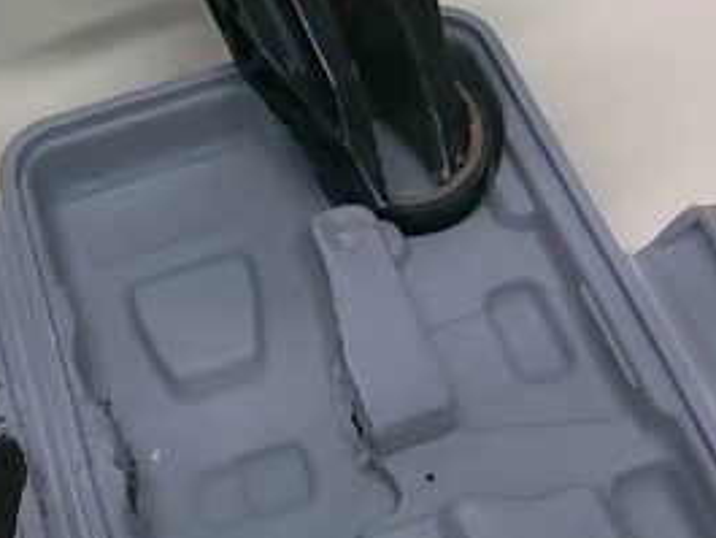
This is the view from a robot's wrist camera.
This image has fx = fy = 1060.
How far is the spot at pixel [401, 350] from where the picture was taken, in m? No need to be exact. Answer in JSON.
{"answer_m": 0.22}
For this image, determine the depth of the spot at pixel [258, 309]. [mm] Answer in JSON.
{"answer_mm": 232}
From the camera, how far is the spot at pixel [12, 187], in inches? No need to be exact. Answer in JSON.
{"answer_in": 9}
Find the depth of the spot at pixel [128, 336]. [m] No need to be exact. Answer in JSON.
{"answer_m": 0.23}
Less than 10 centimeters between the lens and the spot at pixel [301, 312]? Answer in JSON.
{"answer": false}
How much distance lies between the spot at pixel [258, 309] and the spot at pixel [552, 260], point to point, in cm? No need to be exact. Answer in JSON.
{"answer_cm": 6}
